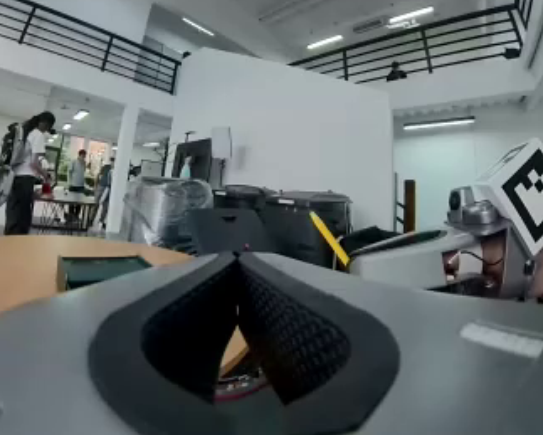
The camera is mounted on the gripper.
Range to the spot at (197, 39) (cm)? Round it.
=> 550 centimetres, roughly.
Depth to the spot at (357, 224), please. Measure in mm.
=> 2381 millimetres, roughly.
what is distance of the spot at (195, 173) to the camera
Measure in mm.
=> Around 3275 millimetres.
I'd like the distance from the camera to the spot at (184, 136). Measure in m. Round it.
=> Close to 4.08 metres.
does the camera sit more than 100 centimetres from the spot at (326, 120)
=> yes
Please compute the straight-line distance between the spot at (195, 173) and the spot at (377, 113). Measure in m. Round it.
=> My estimate is 2.34 metres.
